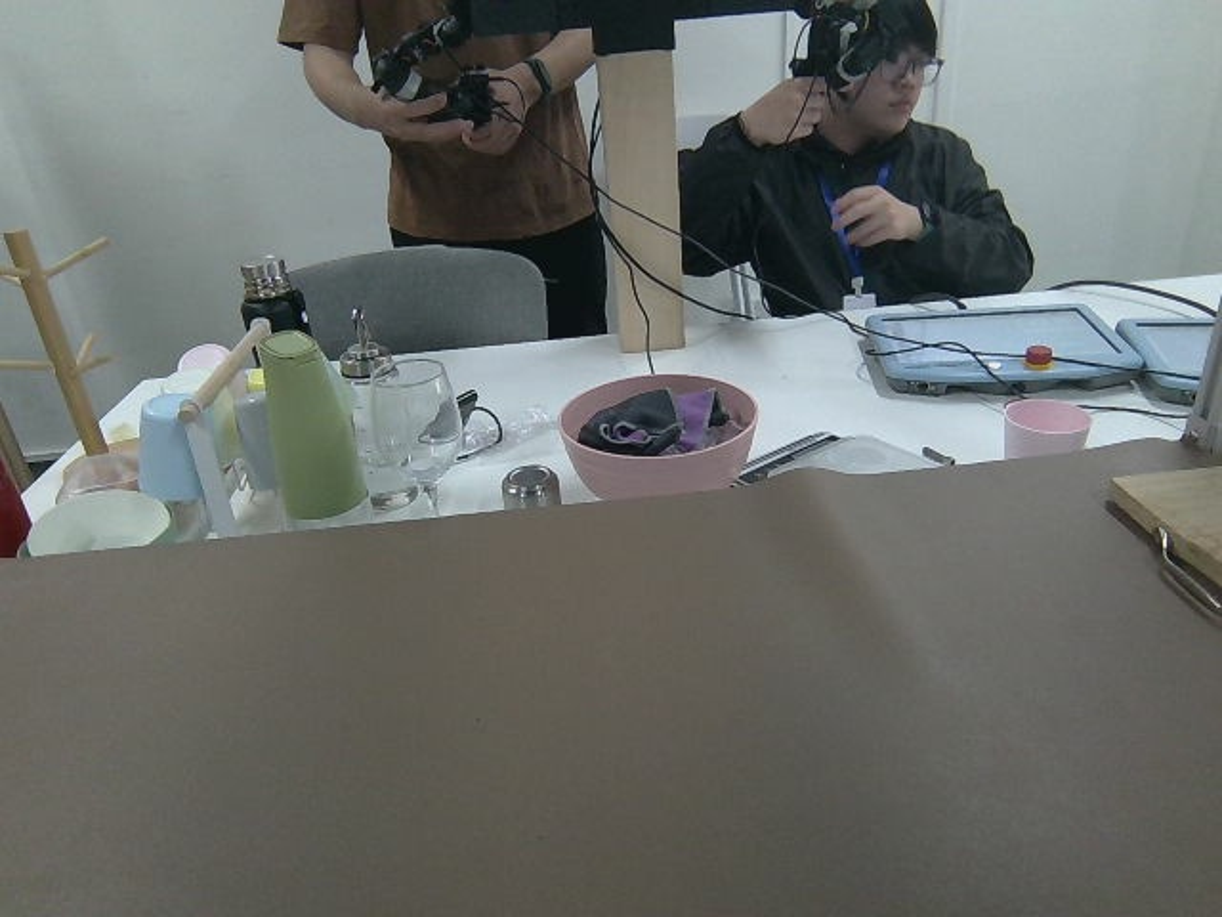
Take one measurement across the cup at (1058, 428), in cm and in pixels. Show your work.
Actual span ≈ 7.6 cm
Edges: (1005, 428), (1089, 428)
Span in the image = 1089 − 1005 = 84 px
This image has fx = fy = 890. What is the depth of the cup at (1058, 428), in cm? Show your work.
Depth = focal length × actual span ÷ span in the image = 890 × 7.6 ÷ 84 = 80.5 cm
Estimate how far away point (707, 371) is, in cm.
121.9
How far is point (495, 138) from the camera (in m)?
1.409
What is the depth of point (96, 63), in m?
2.231
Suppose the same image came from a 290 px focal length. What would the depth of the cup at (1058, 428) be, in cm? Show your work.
Depth = focal length × actual span ÷ span in the image = 290 × 7.6 ÷ 84 = 26.2 cm
